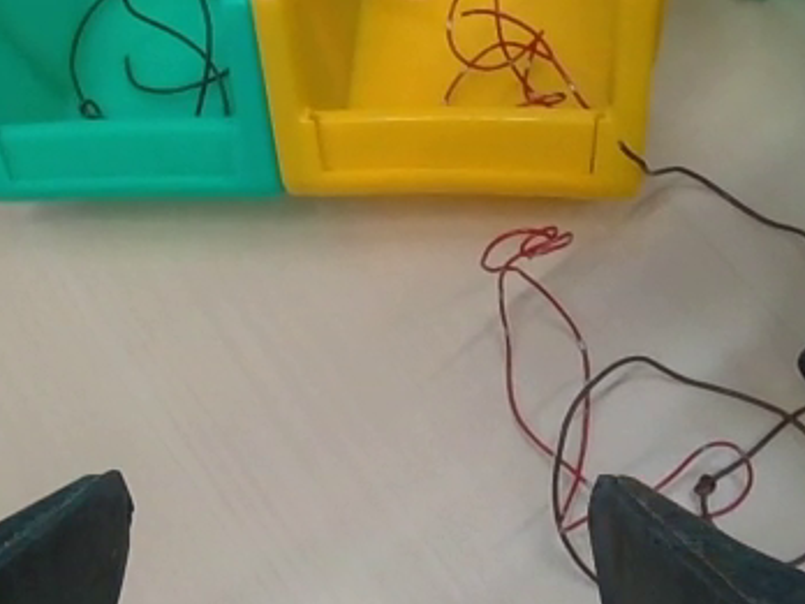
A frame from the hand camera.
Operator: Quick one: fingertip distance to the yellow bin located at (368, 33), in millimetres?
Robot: 255
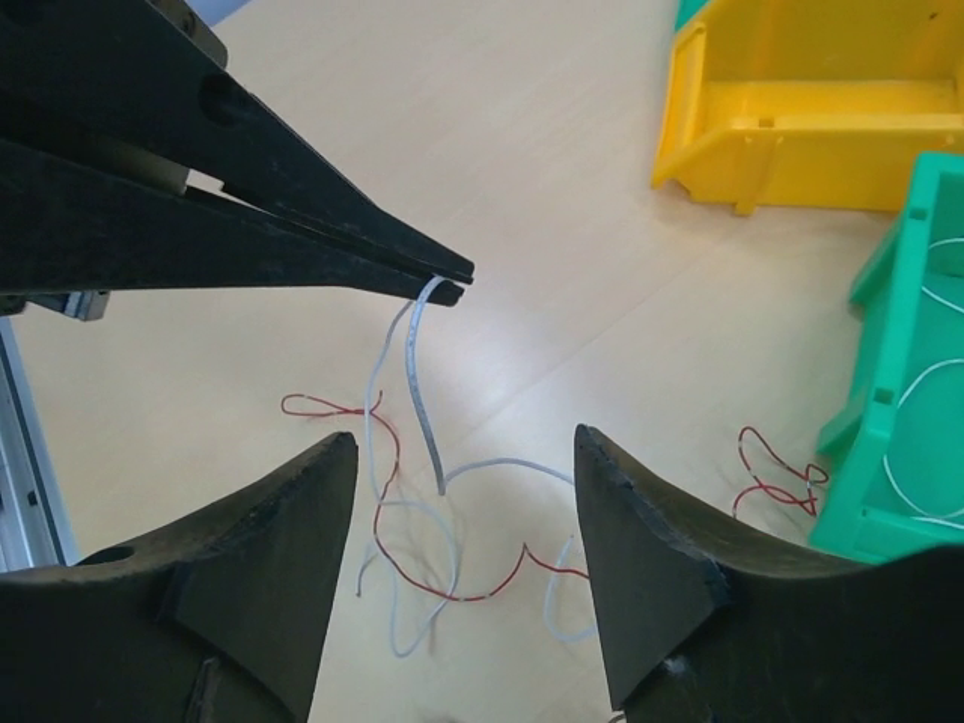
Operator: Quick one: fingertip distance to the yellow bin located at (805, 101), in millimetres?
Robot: 366
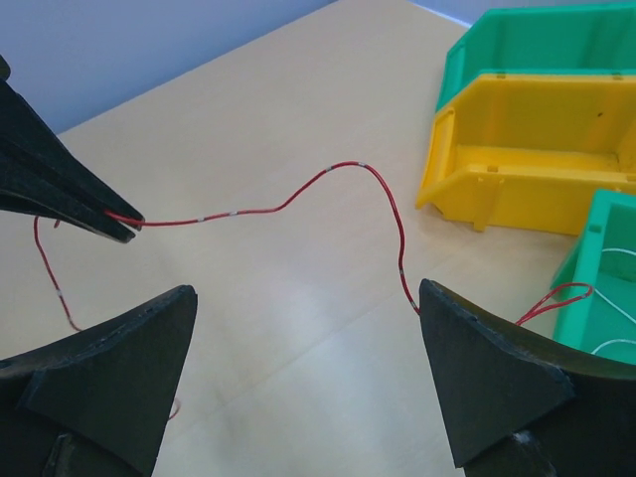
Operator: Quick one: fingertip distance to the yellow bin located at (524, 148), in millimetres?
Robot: 334
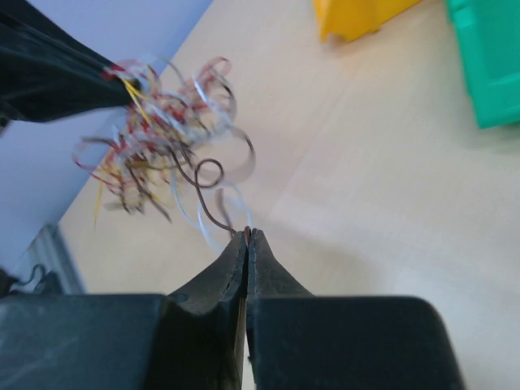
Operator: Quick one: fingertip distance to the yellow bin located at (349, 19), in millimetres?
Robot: 302
